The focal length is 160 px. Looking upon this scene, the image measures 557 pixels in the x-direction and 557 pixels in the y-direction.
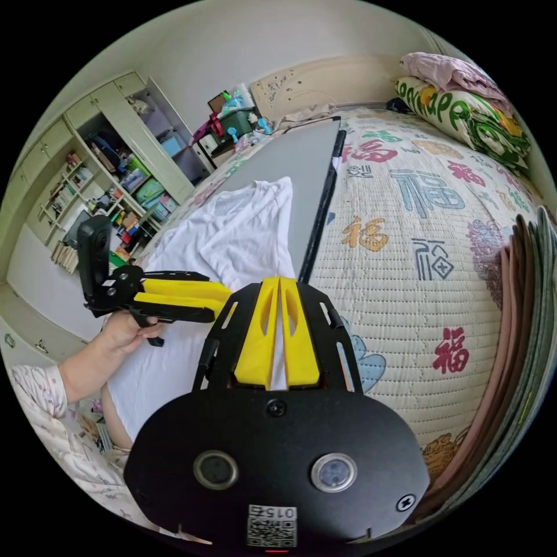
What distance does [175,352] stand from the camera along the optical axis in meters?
0.246

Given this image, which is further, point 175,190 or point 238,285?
point 175,190

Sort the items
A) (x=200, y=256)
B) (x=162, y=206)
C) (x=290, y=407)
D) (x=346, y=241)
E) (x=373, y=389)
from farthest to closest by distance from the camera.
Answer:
1. (x=162, y=206)
2. (x=200, y=256)
3. (x=346, y=241)
4. (x=373, y=389)
5. (x=290, y=407)

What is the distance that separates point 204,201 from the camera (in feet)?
2.217

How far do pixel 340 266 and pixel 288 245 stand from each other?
3.53 inches

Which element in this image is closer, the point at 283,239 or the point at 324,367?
the point at 324,367

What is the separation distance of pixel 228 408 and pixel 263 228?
305 mm

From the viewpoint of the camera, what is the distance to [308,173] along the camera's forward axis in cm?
36.9

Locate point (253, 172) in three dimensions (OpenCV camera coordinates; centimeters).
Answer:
(-9.1, -43.3, 55.3)

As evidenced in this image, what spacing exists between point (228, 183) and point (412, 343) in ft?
2.516

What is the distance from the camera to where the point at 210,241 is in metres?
0.372

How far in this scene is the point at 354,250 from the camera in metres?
0.223

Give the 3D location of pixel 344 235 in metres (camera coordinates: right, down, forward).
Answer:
(0.109, -0.076, 0.245)

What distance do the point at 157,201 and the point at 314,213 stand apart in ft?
9.782

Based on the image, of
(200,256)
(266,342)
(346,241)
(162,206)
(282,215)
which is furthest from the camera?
(162,206)

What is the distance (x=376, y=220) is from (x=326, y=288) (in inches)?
5.92

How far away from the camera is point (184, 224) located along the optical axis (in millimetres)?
540

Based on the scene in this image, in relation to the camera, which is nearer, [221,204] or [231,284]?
[231,284]

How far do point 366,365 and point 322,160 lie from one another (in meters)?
0.509

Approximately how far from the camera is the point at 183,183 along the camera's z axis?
230.9 cm

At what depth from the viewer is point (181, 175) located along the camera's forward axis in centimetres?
223.5

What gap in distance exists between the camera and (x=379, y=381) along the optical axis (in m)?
0.135

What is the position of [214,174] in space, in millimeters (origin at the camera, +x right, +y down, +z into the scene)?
(-444, -766, 968)
